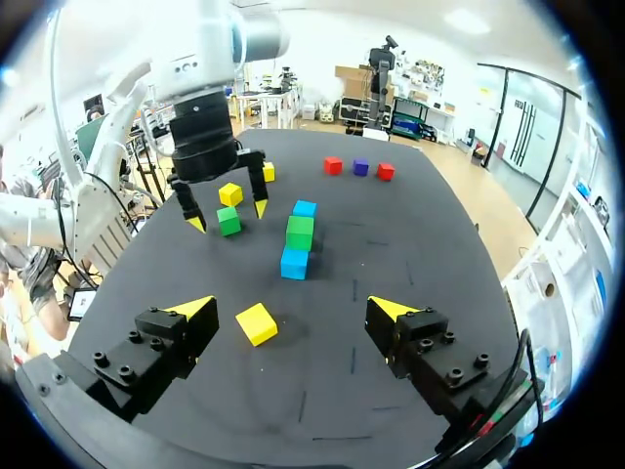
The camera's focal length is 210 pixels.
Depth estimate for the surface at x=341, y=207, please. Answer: It's 36.5 cm away.
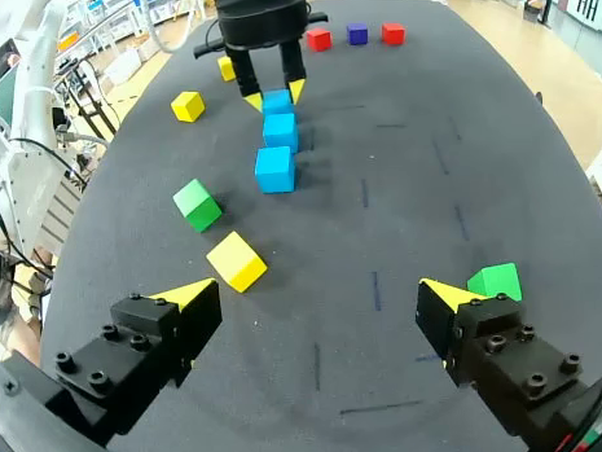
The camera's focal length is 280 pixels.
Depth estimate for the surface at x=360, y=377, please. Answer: It's 17.0 cm away.
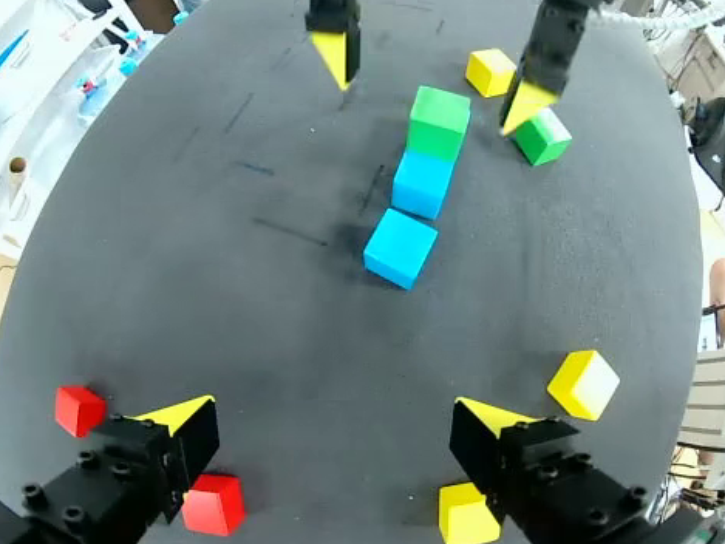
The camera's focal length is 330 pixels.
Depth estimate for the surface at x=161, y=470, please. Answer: It's 5.6 cm away.
